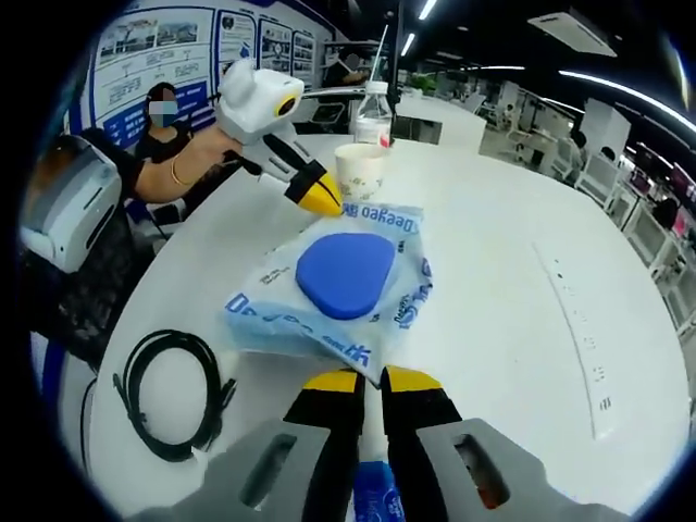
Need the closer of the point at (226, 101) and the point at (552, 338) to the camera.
The point at (226, 101).

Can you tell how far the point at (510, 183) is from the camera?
Approximately 494 millimetres.

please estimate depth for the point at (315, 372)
166 millimetres or so.

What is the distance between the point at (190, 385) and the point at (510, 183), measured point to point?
Roughly 716 millimetres in a straight line.

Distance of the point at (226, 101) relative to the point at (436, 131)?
The distance is about 2044 millimetres.

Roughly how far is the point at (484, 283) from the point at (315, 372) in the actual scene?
Straight line: 202 millimetres.

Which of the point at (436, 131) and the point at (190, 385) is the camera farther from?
Farther: the point at (436, 131)

